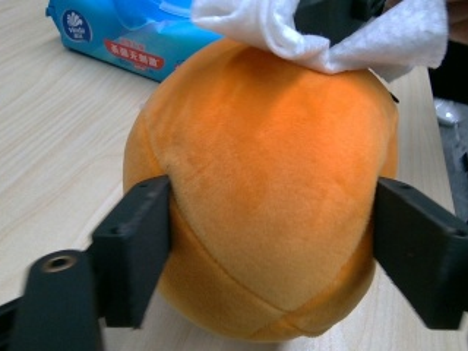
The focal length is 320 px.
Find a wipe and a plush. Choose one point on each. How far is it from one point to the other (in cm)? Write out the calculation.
Wipe: at (399, 41), depth ≈ 9.5 cm
Plush: at (265, 133), depth ≈ 8.0 cm
Gap across the image ≈ 5.1 cm
Depth gap = 9.5 - 8.0 = 1.5 cm
Straight-line distance = √(gap across the image² + depth gap²) = √(5.1² + 1.5²) = 5.3 cm
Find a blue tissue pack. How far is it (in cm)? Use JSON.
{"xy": [139, 34], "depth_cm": 26.1}
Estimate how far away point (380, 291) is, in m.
0.182
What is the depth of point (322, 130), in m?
0.080
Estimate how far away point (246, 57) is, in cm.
9.0
